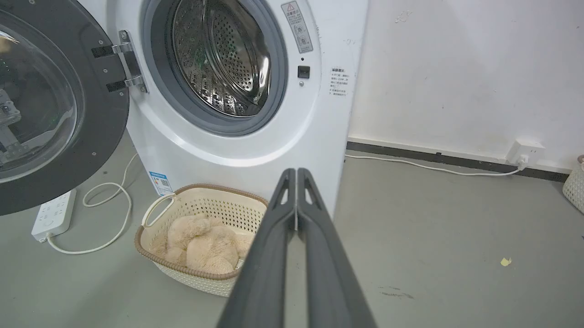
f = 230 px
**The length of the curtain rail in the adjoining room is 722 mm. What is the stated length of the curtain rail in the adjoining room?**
722 mm

**Please report the distance between the lens and the point at column 183, row 58.**
around 575 millimetres

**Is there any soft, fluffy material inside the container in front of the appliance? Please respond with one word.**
Yes

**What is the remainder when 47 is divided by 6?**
The remainder is 5.

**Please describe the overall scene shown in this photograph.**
A white front-loading washing machine stands against a pale wall with its round door open. In front of it, a woven basket holds a fluffy, light-coloured item, and a power strip with a cable lies on the floor to the left. The two dark fingers of a gripper extend into the view from the bottom.

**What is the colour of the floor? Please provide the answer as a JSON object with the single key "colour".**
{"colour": "grey"}

**How far is the washing machine door located at column 50, row 105 to the point at column 450, row 130?**
around 1189 millimetres

**Say the depth of the point at column 450, row 130.**
around 882 millimetres

**From the camera's point of view, which is nearer: the washing machine door located at column 50, row 105 or the point at column 459, row 158?**
the washing machine door located at column 50, row 105

